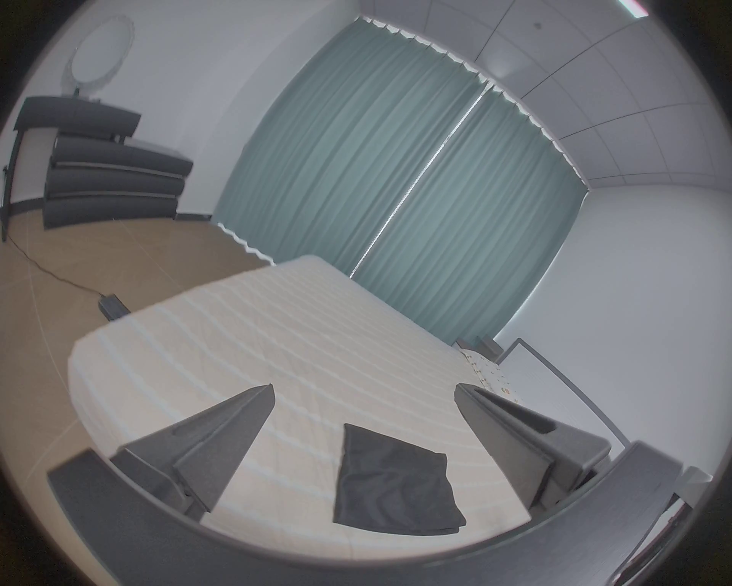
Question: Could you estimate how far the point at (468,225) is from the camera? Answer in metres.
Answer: 1.625 m

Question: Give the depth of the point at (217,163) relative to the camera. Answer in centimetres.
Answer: 134.2 cm

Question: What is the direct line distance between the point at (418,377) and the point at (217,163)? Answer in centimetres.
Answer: 230.2 cm

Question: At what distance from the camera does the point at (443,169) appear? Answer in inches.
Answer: 58.9 in

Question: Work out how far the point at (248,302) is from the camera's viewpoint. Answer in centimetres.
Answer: 54.7 cm

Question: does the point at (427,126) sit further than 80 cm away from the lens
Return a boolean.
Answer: True

